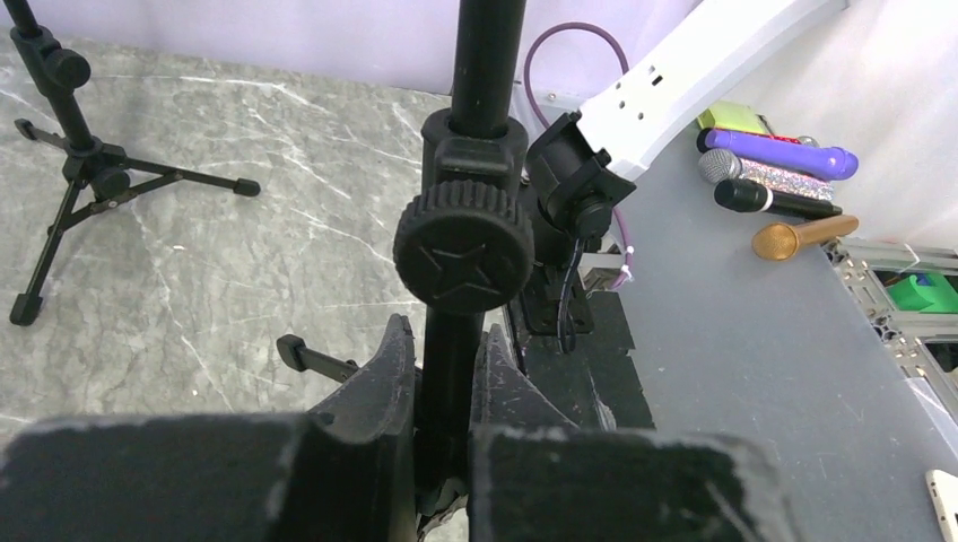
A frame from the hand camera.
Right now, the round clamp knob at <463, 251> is 74 mm from the gripper tips.
